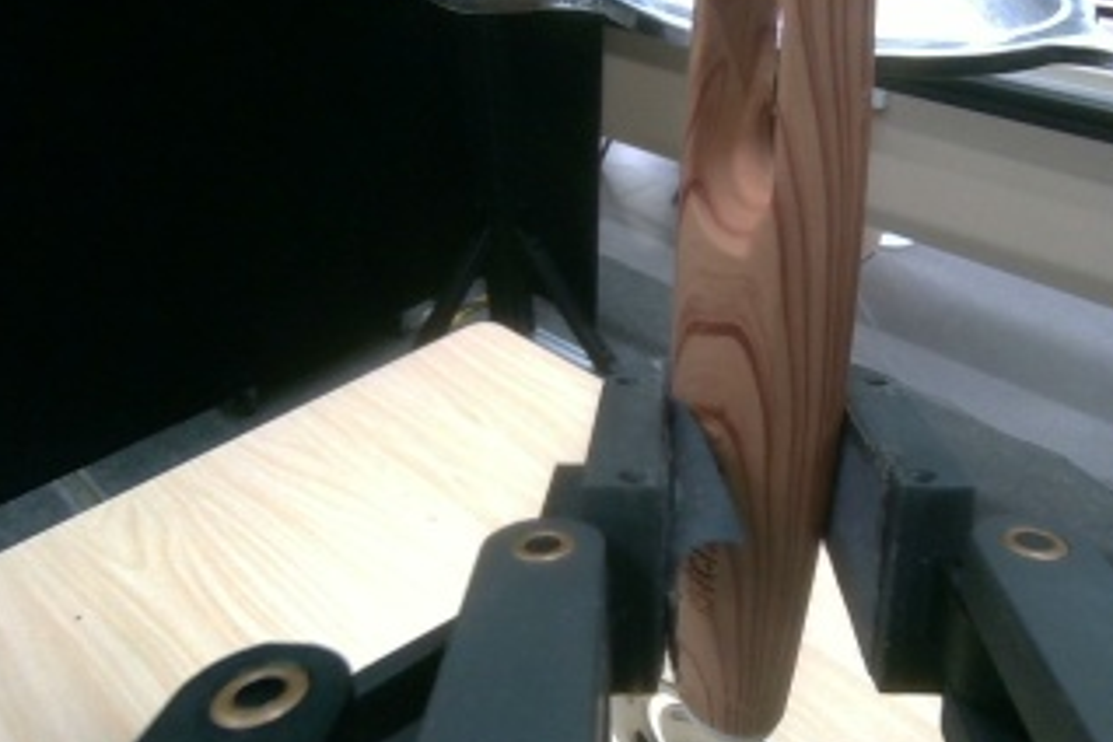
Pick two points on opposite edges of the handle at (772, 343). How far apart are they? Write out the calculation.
True size ≈ 2.0 cm
Endpoints: (673, 336), (847, 349)
Size in the image = √((847 − 673)² + (349 − 336)²) = 174 px
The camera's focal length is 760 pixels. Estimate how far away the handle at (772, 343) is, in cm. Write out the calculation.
Depth = focal length × true size ÷ size in the image = 760 × 2.0 ÷ 174 = 8.7 cm
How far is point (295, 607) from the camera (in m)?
0.466
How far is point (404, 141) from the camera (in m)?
1.402
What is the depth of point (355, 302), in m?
1.470
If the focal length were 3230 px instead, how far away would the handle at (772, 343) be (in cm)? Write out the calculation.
Depth = focal length × true size ÷ size in the image = 3230 × 2.0 ÷ 174 = 37.1 cm
